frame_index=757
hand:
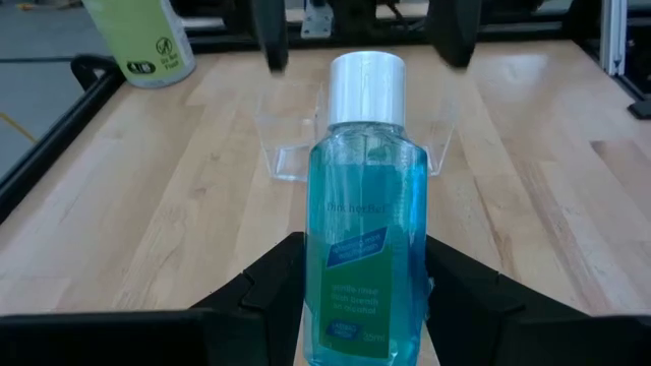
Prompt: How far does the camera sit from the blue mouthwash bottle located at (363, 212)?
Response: around 83 mm

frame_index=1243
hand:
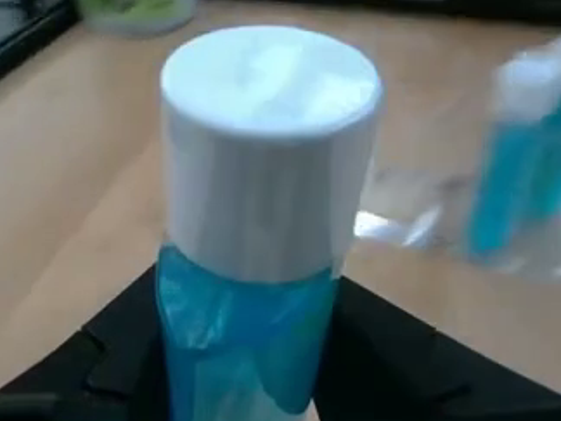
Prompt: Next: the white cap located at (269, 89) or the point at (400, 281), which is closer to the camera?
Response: the white cap located at (269, 89)

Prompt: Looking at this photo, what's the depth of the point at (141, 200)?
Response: around 316 mm

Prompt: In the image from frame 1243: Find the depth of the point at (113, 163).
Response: around 341 mm

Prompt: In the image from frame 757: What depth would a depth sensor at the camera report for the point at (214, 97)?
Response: around 467 mm

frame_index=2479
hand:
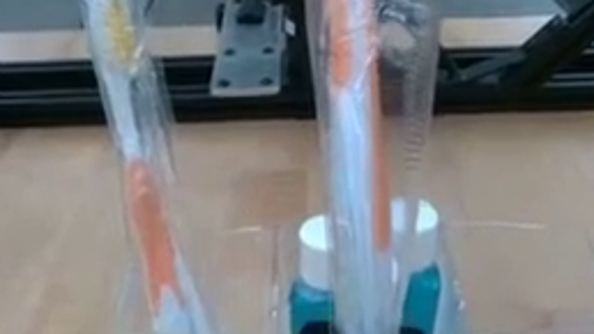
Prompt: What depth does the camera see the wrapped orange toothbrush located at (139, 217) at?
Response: around 292 mm

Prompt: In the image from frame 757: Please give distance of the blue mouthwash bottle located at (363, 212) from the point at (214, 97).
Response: around 441 mm

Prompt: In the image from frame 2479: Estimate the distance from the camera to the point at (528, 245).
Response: around 414 mm

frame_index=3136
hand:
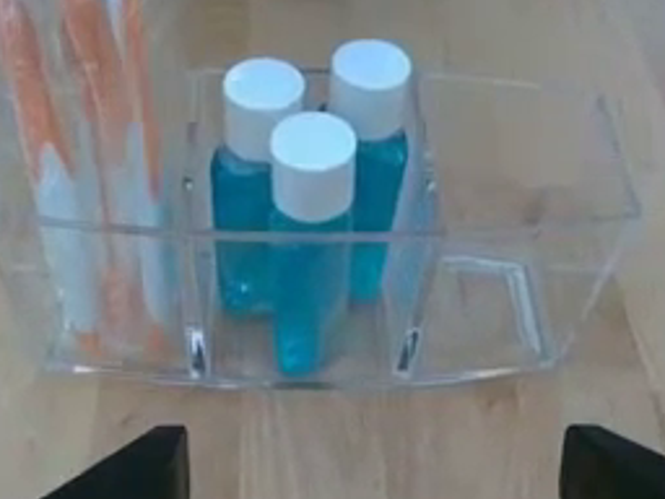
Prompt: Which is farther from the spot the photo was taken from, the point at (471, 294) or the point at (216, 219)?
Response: the point at (471, 294)

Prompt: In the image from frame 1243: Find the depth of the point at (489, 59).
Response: around 459 mm

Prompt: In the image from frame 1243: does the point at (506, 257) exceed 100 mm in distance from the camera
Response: yes

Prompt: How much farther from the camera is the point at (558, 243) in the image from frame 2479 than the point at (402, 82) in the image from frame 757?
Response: 322 mm

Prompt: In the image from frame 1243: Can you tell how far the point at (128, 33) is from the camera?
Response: around 475 mm

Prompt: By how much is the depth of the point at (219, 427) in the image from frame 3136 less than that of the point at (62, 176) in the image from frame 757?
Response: 104 mm

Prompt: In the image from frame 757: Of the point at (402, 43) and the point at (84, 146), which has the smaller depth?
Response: the point at (84, 146)

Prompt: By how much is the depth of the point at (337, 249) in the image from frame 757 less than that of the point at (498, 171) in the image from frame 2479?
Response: 393 mm

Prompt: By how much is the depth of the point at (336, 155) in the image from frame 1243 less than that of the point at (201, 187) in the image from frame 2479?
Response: 420 mm

